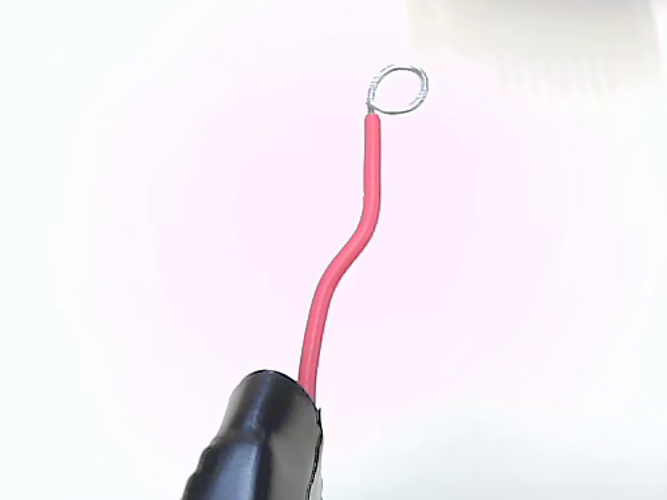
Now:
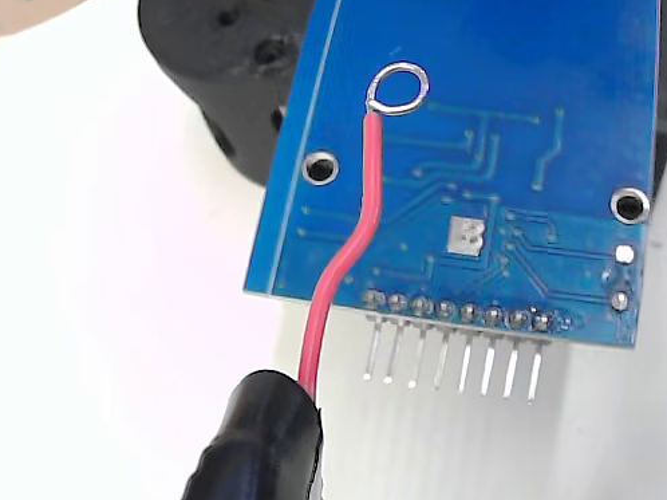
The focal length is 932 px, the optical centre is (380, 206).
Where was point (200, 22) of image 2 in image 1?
out of view
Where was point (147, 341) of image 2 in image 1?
[282, 58]
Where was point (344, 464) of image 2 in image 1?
[498, 116]
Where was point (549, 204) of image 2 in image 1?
out of view
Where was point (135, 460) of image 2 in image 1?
[288, 156]
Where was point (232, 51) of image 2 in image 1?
out of view
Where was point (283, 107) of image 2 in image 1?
out of view
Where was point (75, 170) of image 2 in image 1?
out of view
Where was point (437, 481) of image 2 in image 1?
[583, 117]
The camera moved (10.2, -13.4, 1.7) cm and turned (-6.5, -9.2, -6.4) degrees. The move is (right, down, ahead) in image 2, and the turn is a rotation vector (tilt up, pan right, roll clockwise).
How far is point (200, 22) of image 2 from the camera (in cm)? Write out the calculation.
Match in image 1: out of view, so can't triangulate
Depth by eye ≈ 24.9 cm
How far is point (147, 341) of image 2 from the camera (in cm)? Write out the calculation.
Match in image 1: (282, 58)
Lens distortion: too large to triangulate
Depth by eye ≈ 29.6 cm
